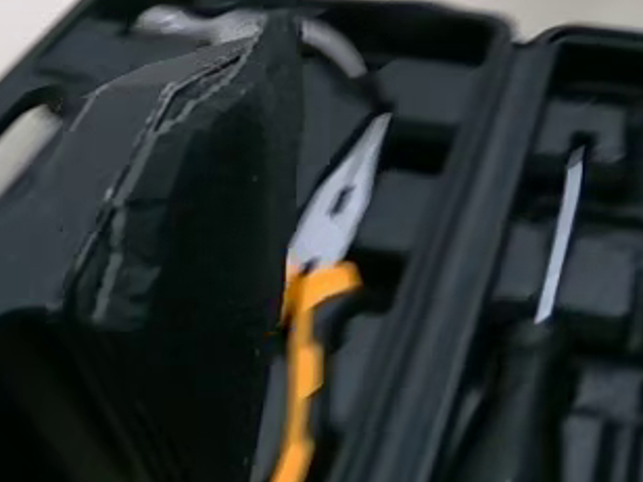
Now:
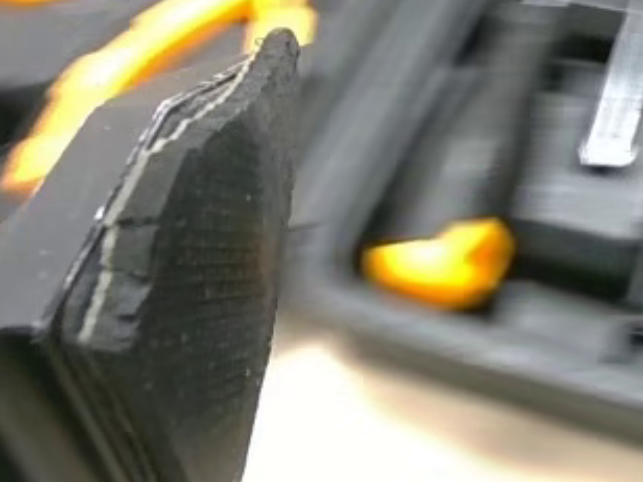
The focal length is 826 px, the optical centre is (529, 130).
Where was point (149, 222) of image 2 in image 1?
on the gripper
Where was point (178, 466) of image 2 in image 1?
on the gripper
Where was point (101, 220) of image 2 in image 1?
on the gripper
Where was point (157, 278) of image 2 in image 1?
on the gripper
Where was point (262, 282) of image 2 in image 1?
on the gripper
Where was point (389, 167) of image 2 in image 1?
out of view
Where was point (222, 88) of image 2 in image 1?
on the gripper
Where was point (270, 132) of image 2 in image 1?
on the gripper
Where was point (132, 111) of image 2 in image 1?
on the gripper
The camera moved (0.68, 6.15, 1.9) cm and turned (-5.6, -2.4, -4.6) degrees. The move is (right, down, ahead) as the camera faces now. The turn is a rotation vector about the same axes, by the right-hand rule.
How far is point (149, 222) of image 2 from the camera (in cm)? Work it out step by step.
Match in image 1: it moves with the camera, so can't triangulate
Depth ≈ 6.1 cm
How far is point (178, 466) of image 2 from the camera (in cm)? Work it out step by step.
Match in image 1: it moves with the camera, so can't triangulate
Depth ≈ 6.4 cm
